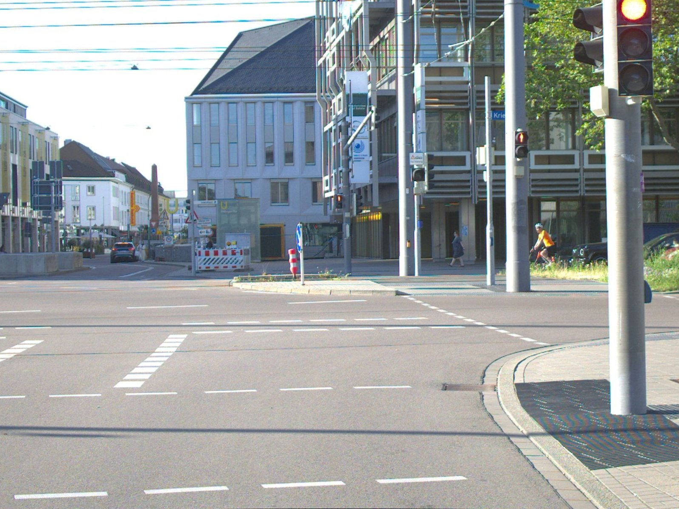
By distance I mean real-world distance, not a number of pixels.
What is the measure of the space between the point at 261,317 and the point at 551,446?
13822mm

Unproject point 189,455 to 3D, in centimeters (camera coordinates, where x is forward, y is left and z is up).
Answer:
(965, 99, -132)

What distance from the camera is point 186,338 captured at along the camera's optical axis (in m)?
19.7

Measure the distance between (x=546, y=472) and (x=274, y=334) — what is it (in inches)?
449

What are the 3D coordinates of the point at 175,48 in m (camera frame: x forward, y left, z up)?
(34.13, 3.85, 4.80)

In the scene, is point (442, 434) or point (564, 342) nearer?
point (442, 434)

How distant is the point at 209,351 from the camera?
17.8m

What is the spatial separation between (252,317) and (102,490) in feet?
50.6

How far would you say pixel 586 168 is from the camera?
6726 centimetres

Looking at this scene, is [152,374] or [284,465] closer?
[284,465]

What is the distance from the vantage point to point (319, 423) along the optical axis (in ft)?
37.2

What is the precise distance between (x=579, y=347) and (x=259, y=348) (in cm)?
400

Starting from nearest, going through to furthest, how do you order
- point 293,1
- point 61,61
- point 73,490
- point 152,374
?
point 73,490, point 152,374, point 293,1, point 61,61

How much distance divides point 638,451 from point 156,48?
26.0 m

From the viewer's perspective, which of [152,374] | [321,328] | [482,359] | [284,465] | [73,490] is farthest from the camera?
[321,328]

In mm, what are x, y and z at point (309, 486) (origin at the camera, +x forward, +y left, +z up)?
(8635, 179, -1368)

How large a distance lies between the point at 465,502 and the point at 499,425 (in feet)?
10.5

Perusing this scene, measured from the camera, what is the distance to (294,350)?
58.4 ft

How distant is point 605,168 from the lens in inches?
2653

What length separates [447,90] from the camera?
66556 mm

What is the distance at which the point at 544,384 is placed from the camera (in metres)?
13.9

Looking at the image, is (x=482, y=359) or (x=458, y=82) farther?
(x=458, y=82)

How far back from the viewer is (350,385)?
13810 millimetres
